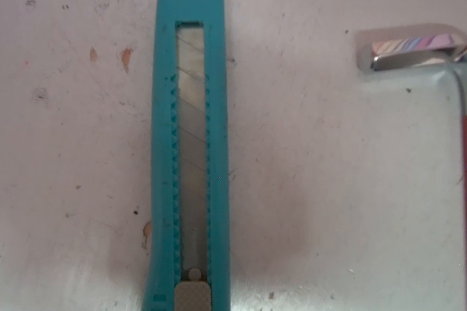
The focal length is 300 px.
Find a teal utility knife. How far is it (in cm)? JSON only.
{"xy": [186, 300], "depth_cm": 10.9}
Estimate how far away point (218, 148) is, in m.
0.108
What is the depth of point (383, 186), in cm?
12.2
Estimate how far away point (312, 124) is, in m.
0.119
